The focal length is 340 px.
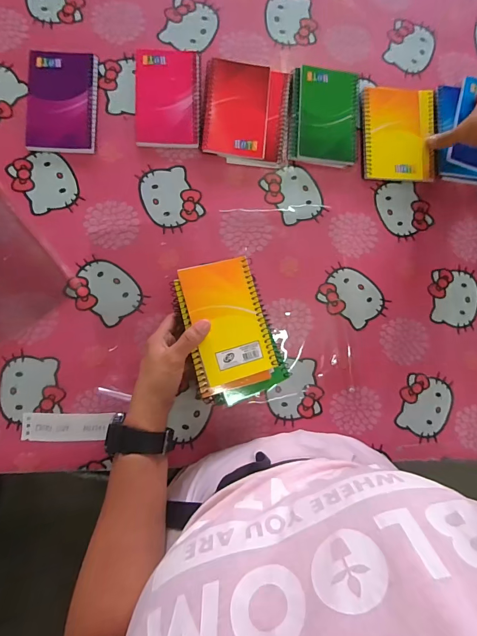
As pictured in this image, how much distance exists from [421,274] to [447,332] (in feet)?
0.282

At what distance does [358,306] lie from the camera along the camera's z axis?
0.456 meters

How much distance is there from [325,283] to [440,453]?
27.2 cm

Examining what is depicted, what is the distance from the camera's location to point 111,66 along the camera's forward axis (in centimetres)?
45.0

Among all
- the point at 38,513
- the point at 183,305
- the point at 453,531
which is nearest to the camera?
the point at 453,531

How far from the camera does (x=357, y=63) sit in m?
0.487

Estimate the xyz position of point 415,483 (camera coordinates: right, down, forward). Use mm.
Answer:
(112, 104, 215)

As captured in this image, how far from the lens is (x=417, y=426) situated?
452mm

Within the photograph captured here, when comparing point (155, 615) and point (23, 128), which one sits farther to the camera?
point (23, 128)

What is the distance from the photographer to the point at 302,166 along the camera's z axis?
461mm

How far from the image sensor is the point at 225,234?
44.9 centimetres

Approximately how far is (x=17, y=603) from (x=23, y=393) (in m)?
1.408

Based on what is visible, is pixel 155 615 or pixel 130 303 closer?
pixel 155 615

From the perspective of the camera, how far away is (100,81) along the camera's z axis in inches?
17.54

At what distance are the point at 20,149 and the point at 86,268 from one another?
0.171m

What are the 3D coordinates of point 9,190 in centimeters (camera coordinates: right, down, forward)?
(-28.2, -15.8, 42.1)

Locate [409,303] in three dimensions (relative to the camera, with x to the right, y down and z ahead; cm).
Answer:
(23.3, -2.0, 46.5)

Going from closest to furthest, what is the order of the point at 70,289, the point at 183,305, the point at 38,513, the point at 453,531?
1. the point at 453,531
2. the point at 183,305
3. the point at 70,289
4. the point at 38,513

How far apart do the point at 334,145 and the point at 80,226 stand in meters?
0.351

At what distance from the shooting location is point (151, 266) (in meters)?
0.435

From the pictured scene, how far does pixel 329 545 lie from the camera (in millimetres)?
192

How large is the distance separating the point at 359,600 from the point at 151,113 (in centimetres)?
52.2
